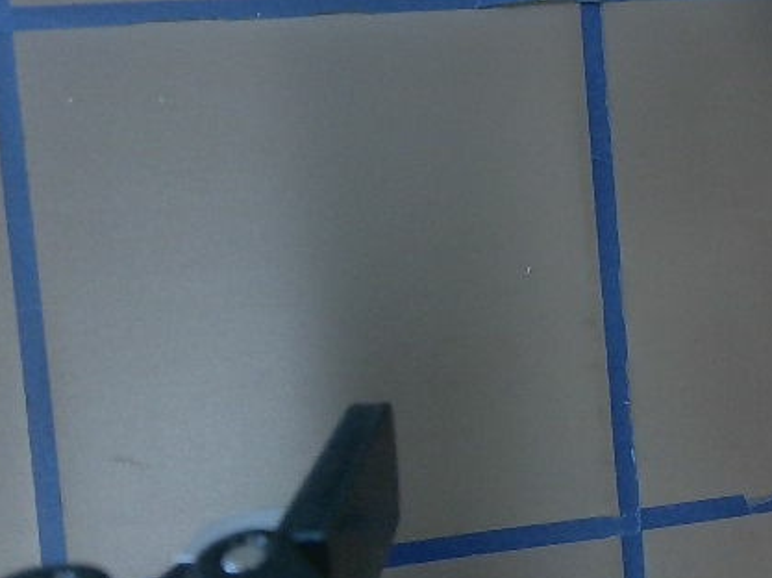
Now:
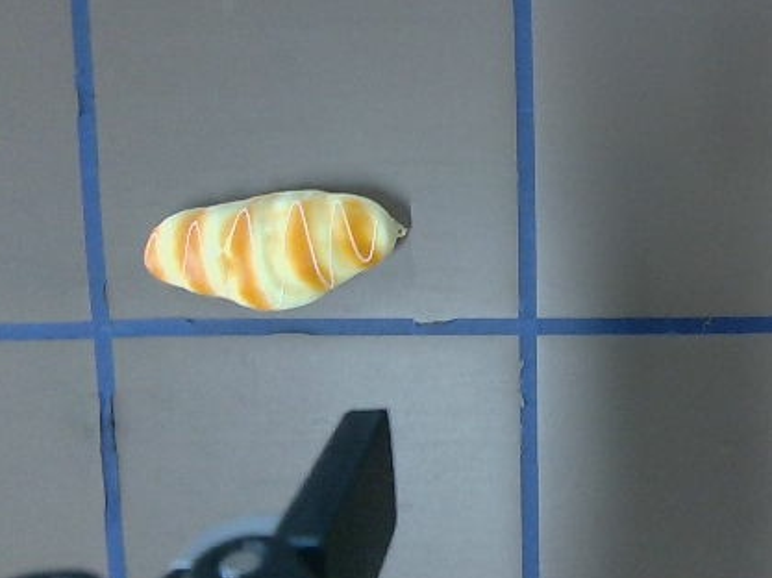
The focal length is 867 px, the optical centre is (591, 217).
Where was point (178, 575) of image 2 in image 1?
on the gripper
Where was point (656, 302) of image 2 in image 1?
hidden
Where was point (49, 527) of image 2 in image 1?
out of view
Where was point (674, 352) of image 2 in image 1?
out of view
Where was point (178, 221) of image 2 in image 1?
out of view
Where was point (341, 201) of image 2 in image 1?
out of view
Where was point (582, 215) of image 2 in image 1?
[120, 436]
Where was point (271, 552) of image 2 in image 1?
on the gripper
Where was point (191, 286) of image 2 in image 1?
out of view
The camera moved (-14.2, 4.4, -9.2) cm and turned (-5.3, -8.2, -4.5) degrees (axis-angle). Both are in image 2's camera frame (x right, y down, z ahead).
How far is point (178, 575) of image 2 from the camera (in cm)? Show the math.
Match in image 1: it moves with the camera, so can't triangulate
Depth ≈ 10.1 cm
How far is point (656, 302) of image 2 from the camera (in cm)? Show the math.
Match in image 1: hidden, so can't triangulate
Depth ≈ 48.5 cm
